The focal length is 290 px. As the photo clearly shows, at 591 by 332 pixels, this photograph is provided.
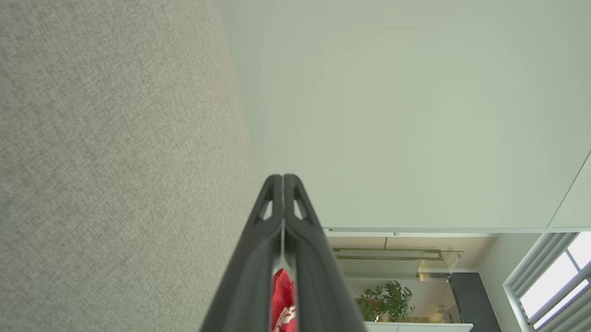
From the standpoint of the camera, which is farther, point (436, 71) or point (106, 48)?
point (436, 71)

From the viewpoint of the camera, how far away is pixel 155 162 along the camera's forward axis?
0.181 meters

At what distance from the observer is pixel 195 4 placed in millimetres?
235

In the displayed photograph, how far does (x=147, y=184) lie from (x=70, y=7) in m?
0.102

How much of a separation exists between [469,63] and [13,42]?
25.62 inches

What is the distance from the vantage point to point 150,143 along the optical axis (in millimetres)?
177

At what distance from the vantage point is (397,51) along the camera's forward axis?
1.777 feet

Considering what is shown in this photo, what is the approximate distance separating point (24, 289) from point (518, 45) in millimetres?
726

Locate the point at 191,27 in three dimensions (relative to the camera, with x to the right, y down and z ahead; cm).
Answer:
(-8.6, -11.5, 22.9)

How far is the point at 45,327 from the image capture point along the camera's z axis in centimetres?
11.6

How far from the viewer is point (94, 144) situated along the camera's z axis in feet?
0.446

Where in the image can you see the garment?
(282,316)

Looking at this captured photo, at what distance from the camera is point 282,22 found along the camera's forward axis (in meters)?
0.542

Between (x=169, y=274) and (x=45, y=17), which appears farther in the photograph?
(x=169, y=274)

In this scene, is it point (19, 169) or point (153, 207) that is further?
point (153, 207)

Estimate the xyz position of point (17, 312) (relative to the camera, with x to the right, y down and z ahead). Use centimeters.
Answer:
(-11.7, 6.2, 10.4)

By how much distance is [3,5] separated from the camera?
0.094 m

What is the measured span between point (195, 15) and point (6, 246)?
213 millimetres
